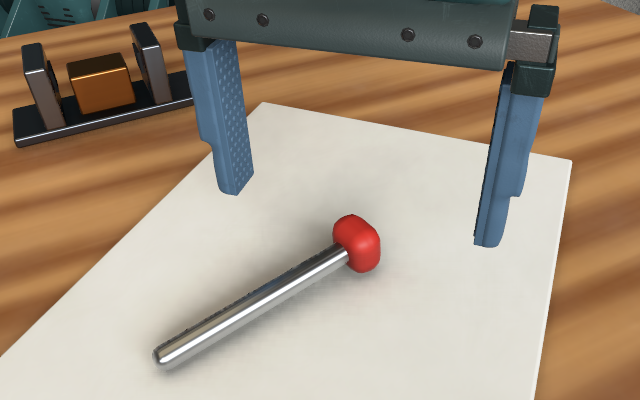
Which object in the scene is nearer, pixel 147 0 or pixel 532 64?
pixel 532 64

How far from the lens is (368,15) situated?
17.7 centimetres

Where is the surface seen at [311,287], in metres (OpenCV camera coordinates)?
(-0.004, 0.043, 0.273)

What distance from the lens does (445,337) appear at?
0.247 m

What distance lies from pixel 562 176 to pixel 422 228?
0.325ft

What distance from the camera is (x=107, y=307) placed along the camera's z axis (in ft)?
0.881

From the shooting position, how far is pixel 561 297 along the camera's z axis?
0.267 metres

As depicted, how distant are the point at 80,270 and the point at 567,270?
25.0 cm

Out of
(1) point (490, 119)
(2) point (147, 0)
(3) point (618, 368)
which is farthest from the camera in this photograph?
(2) point (147, 0)

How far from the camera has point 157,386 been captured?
0.234 m

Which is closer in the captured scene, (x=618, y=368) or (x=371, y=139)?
(x=618, y=368)

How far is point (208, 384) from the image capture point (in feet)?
0.766

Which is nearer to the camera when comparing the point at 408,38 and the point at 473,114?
the point at 408,38

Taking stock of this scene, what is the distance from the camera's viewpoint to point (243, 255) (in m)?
0.293

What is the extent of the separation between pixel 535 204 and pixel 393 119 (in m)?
0.125

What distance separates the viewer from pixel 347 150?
1.198 feet

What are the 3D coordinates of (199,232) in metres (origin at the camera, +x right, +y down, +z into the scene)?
(-0.066, 0.018, 0.308)

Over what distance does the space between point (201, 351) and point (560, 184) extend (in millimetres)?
223

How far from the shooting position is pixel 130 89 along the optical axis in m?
0.409

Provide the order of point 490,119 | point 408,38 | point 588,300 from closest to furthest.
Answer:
point 408,38
point 588,300
point 490,119

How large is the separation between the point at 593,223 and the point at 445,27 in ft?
0.615

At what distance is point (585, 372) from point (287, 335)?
128 millimetres

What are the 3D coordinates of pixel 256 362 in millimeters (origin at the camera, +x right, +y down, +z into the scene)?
(-27, 70, 241)
